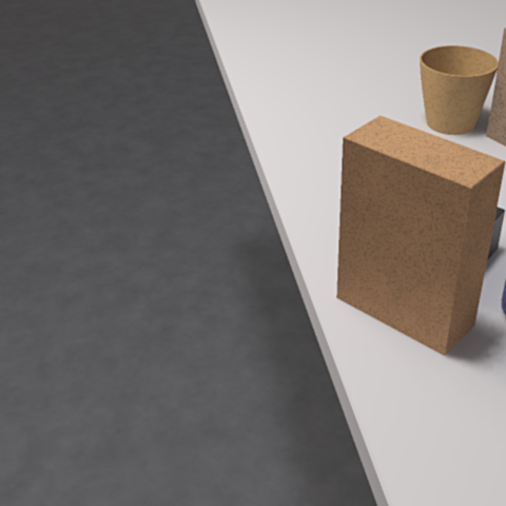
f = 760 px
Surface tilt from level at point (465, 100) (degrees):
78
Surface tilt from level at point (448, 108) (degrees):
78
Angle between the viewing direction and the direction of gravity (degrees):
53
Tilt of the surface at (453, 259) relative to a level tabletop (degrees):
89
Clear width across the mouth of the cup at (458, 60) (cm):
8.5
